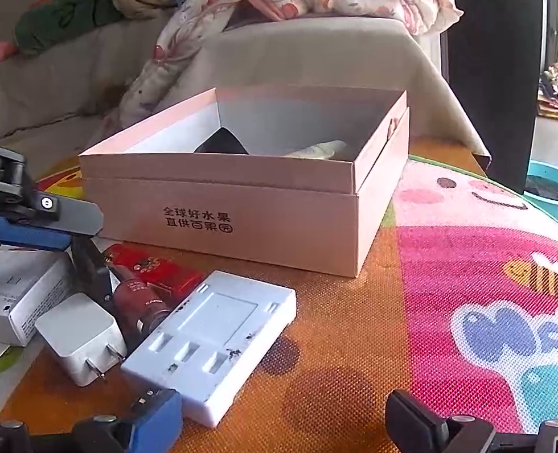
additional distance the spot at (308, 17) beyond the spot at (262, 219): 25.9 cm
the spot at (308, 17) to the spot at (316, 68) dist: 9.4 cm
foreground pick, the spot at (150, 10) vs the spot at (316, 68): The spot at (316, 68)
